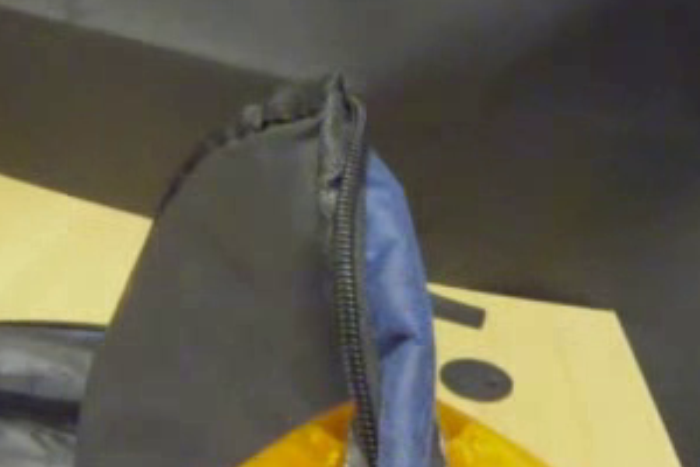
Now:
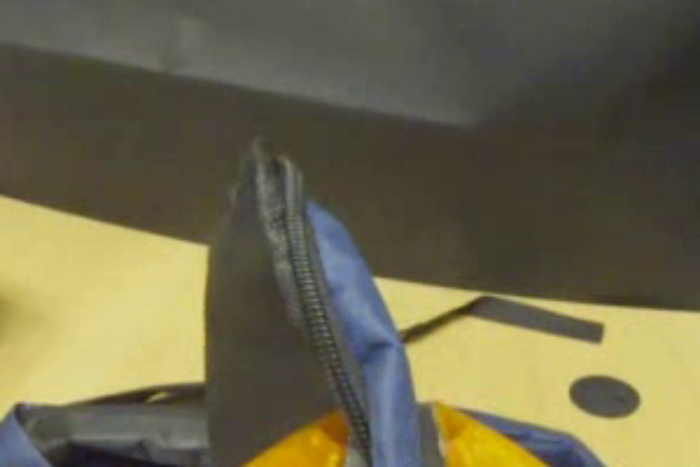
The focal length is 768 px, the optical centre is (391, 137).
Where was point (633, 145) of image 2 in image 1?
[516, 125]
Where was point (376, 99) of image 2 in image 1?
[263, 63]
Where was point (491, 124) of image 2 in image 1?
[374, 95]
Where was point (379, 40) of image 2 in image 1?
[270, 5]
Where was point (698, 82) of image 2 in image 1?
[586, 65]
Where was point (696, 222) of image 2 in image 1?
[578, 209]
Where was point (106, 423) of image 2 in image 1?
out of view
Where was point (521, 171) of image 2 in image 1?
[402, 145]
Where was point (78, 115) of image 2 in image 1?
out of view
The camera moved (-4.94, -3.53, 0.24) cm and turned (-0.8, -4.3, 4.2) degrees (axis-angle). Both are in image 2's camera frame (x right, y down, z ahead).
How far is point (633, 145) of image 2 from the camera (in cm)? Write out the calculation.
Match in image 1: (516, 125)
Lens distortion: too large to triangulate
Depth by eye ≈ 58.1 cm
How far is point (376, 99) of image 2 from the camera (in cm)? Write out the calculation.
Match in image 1: (263, 63)
Lens distortion: too large to triangulate
Depth by eye ≈ 60.4 cm
